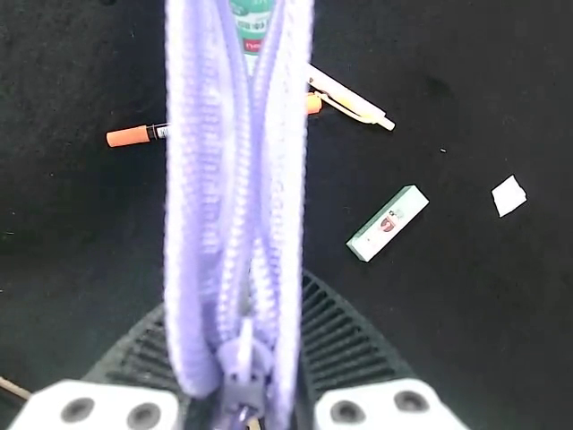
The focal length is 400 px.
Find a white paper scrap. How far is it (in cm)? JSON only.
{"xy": [509, 196], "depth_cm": 29.7}
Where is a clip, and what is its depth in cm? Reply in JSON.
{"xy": [354, 107], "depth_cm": 27.9}
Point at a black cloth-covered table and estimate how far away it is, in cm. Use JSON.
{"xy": [483, 81], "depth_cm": 29.6}
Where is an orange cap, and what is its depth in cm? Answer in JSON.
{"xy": [144, 134], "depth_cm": 27.2}
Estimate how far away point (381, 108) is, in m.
0.29
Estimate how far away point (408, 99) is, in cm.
29.0
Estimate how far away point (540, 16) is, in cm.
30.3
